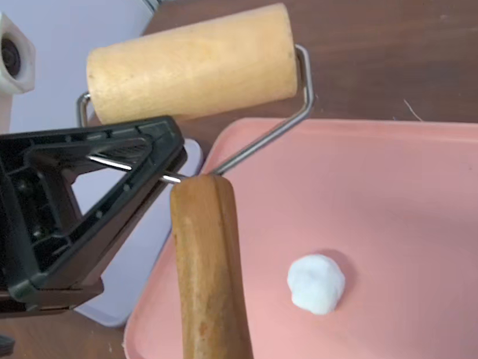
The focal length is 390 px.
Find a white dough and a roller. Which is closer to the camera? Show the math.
White dough: pixel (317, 281), depth ~ 30.3 cm
Roller: pixel (216, 66), depth ~ 16.4 cm
Depths: 16.4 < 30.3
Answer: roller
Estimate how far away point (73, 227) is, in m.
0.166
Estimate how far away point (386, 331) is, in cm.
28.1
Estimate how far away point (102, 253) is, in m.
0.178
